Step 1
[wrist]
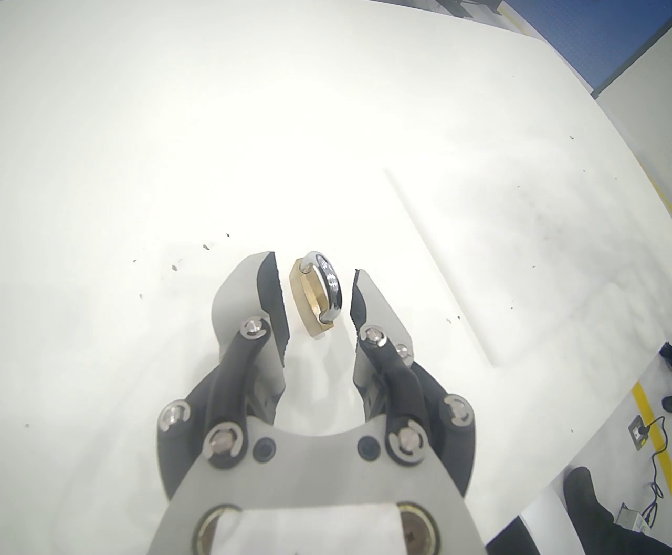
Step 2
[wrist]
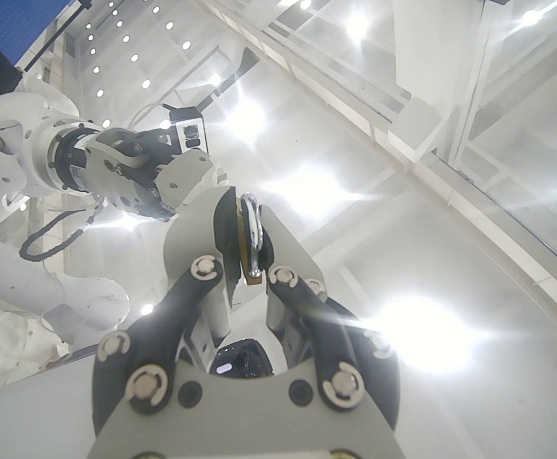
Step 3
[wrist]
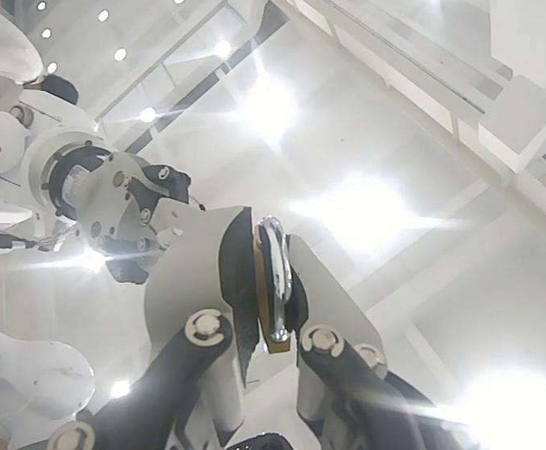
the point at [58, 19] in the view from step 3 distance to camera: 1098.9 centimeters
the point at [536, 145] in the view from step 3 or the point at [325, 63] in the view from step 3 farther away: the point at [325, 63] in the view from step 3
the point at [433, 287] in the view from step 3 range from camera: 611.0 centimeters
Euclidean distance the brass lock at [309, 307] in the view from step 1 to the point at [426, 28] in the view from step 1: 47.5 centimeters
